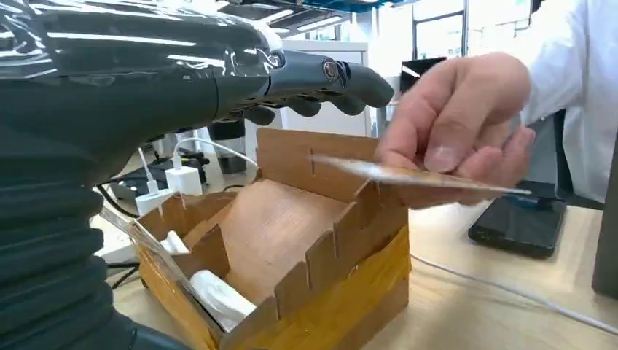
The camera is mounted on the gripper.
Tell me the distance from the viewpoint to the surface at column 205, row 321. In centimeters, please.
Around 16.5 cm
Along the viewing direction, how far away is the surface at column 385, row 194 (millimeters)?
Around 217 mm
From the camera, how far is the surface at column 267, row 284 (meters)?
Around 0.232 m
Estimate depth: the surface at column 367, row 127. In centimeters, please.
Around 58.3 cm
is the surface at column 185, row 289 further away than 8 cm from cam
Yes
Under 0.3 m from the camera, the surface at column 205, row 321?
Yes
